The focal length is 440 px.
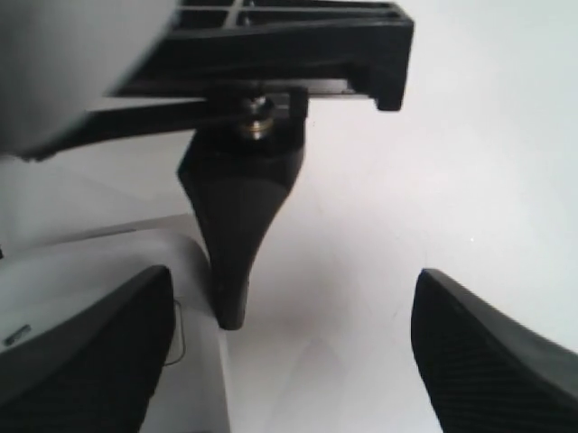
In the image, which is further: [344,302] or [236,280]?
[344,302]

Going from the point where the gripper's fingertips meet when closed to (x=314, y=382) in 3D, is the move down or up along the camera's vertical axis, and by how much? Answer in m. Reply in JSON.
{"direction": "down", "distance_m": 0.029}

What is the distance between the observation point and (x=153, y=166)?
17.1cm

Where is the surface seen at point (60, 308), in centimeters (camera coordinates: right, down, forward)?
(-6.3, 3.1, 12.6)

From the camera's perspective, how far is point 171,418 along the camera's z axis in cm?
11.9

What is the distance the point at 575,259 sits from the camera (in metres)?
0.170

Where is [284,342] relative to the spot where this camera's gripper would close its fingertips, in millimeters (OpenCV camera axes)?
(-3, 16, 33)

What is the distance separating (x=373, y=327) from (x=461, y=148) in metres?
0.082

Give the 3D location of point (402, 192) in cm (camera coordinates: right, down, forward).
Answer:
(4.5, -0.2, 17.5)

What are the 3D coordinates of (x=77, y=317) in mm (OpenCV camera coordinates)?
(-41, 23, 87)

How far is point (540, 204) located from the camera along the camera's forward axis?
176 mm

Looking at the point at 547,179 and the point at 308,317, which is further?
the point at 547,179

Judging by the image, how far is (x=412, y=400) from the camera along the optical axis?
0.150 meters

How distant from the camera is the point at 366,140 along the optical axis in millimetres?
182

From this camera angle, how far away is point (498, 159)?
18.2 cm

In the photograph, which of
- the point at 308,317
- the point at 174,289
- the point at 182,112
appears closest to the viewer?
the point at 182,112

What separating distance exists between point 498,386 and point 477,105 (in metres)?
0.141

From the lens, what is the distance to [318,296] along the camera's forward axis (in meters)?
0.159

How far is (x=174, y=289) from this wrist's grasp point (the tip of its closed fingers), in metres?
0.036

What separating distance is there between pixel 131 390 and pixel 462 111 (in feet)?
0.531

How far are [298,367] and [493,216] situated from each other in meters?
0.094

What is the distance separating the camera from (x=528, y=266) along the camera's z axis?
0.550 feet

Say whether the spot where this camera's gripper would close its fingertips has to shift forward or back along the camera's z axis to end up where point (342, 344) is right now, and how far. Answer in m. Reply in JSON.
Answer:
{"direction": "forward", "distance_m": 0.034}

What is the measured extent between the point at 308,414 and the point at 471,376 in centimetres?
7.5

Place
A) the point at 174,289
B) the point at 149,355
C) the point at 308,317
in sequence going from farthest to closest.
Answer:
the point at 308,317 > the point at 174,289 > the point at 149,355

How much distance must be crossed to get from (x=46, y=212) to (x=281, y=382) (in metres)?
0.103
